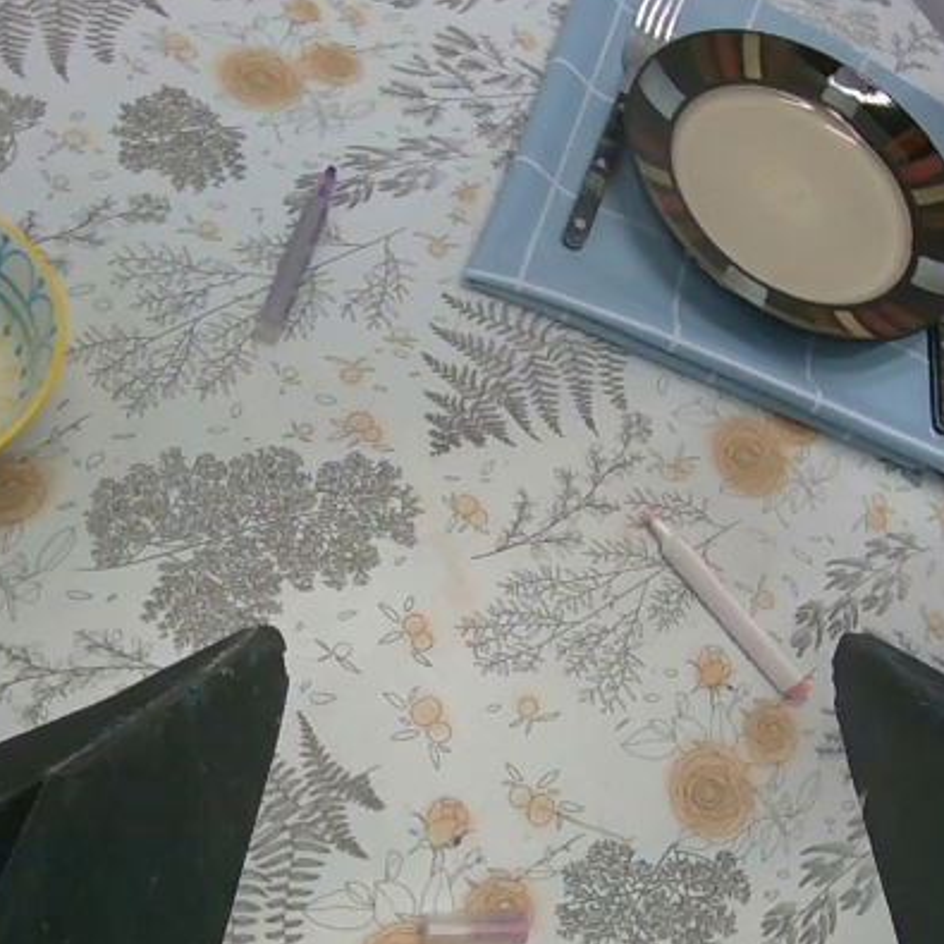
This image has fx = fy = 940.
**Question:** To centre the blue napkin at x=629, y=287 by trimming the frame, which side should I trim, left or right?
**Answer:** left

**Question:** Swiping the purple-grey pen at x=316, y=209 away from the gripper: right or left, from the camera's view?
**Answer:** left

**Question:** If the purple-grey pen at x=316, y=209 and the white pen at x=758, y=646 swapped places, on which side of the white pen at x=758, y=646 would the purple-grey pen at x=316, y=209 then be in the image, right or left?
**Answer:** right

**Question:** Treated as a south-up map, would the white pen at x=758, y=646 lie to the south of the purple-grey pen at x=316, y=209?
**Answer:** no

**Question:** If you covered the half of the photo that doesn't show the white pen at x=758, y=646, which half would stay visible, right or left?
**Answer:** right

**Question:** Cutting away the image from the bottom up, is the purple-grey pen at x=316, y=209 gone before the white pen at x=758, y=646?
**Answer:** no

